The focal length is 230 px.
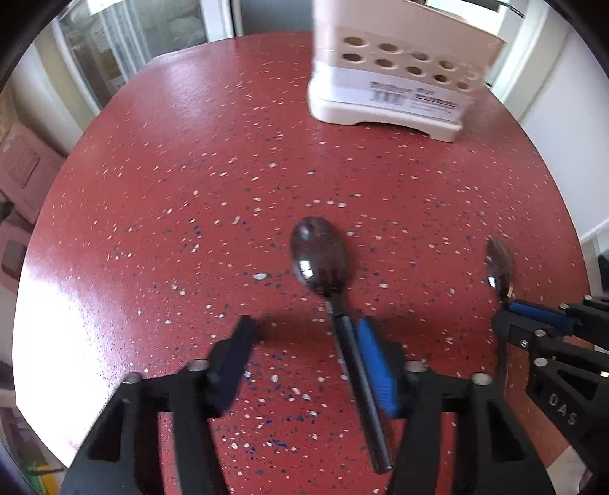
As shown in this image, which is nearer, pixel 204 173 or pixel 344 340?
pixel 344 340

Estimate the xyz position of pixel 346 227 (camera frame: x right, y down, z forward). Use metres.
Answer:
(0.025, -0.021, 0.147)

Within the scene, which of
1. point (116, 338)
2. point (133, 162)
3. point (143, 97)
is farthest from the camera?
point (143, 97)

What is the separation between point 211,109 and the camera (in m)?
0.20

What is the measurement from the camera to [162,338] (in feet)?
0.39

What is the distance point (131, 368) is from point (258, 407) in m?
0.09

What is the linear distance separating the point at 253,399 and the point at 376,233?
0.408ft

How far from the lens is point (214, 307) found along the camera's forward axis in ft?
0.42

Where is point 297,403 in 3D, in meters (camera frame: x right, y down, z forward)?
(-0.005, 0.077, 0.110)

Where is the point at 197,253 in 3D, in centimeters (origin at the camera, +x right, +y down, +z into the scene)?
(-7.1, -0.5, 14.0)

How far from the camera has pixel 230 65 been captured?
243 mm

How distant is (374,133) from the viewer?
0.18 metres

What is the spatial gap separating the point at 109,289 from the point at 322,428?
0.571ft

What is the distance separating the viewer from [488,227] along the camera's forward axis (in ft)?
0.50

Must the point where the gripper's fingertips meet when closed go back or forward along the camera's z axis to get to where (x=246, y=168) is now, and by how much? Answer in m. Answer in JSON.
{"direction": "forward", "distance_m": 0.034}

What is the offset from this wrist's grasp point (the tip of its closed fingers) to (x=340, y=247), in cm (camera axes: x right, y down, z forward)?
(1.9, -4.2, 0.3)

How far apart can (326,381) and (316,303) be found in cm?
4.4

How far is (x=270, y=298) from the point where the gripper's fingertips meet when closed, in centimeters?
2.4

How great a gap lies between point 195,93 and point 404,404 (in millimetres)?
346

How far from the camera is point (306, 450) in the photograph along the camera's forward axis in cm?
10.0

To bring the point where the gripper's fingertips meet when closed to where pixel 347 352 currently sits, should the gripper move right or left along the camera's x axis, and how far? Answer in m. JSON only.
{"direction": "right", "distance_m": 0.021}

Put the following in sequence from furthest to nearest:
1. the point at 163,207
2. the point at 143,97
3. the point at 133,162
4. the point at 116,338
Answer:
the point at 143,97
the point at 133,162
the point at 163,207
the point at 116,338

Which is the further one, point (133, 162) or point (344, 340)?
point (133, 162)

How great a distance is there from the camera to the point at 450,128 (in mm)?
168

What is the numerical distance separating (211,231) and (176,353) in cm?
8.1

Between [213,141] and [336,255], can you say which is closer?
[336,255]

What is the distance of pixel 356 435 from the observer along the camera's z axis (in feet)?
0.34
